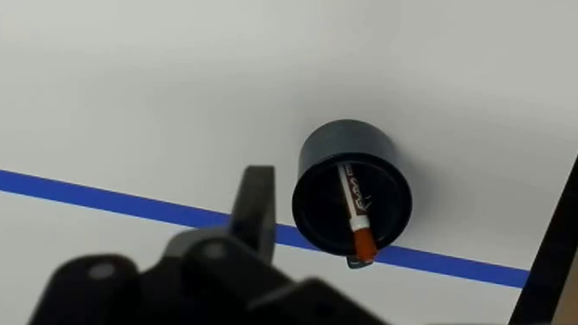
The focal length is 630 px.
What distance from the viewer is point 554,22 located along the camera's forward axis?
559 mm

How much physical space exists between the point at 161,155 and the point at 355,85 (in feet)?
0.672

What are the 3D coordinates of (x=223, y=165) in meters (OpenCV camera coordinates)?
(-0.065, 0.002, 0.635)

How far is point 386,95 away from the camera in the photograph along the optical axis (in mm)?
596

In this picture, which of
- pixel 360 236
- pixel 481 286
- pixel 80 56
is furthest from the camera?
pixel 481 286

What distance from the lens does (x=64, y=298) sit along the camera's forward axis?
10.4 cm

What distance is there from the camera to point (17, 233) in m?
0.676

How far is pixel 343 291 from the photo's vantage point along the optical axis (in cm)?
69.4

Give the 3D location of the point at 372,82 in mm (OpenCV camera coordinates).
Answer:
(80, -76, 591)

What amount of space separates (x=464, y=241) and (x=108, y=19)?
16.51 inches

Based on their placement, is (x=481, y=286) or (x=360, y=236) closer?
(x=360, y=236)

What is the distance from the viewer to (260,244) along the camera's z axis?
0.429ft

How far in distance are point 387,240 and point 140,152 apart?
0.258 m

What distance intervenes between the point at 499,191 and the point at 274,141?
0.236 metres

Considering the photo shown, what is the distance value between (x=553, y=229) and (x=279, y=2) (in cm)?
123.0

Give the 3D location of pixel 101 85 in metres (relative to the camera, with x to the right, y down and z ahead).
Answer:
(-0.177, -0.073, 0.600)

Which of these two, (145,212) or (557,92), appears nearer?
(557,92)

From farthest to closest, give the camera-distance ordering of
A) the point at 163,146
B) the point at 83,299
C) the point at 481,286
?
the point at 481,286 → the point at 163,146 → the point at 83,299

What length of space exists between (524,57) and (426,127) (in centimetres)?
11.3

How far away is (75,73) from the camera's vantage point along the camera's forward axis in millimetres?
596

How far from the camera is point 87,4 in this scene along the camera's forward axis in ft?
1.854

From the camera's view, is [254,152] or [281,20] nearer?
[281,20]

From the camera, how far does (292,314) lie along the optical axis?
0.092m
